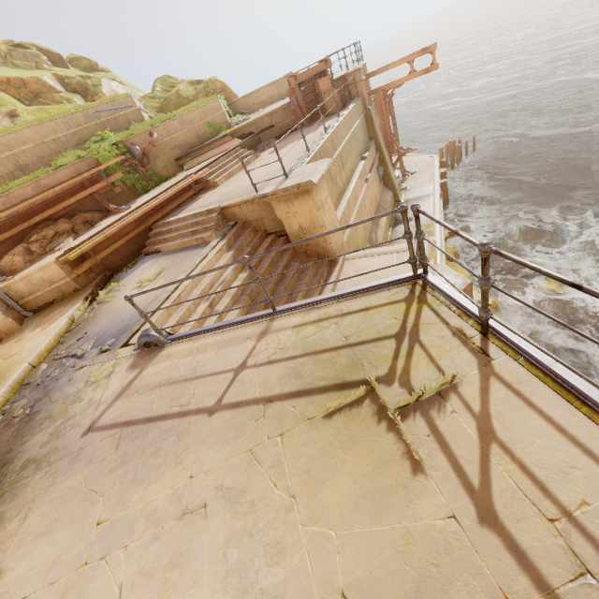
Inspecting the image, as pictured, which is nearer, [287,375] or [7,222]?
[287,375]

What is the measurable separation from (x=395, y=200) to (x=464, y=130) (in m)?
19.9

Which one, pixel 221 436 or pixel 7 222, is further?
pixel 7 222

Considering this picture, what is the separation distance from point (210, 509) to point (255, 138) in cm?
1506

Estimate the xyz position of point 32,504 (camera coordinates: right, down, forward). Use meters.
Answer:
(-3.07, 2.36, 3.44)

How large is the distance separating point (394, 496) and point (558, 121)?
33.2 metres

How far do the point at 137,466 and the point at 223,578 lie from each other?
1.65 metres

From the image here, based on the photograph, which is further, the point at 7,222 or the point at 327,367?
the point at 7,222

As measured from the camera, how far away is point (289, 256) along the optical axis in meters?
8.10

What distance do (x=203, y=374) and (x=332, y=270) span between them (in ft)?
16.4

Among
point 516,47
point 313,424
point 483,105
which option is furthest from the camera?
point 516,47

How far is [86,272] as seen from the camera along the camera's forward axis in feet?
28.7

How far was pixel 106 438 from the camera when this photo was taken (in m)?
3.82

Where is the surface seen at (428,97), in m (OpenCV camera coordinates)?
(20.45, -32.05, 47.59)

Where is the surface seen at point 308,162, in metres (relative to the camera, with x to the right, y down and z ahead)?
(0.26, -3.95, 8.62)

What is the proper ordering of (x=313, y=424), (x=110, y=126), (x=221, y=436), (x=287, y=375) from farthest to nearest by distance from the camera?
(x=110, y=126), (x=287, y=375), (x=221, y=436), (x=313, y=424)

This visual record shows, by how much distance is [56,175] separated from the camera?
1030cm

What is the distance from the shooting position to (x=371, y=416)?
273 cm

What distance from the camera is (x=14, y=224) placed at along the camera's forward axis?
9578 mm

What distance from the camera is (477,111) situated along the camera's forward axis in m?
33.0

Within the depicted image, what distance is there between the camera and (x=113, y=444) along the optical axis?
3.69m

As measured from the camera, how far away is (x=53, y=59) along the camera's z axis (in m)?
20.5

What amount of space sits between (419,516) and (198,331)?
3.83 metres
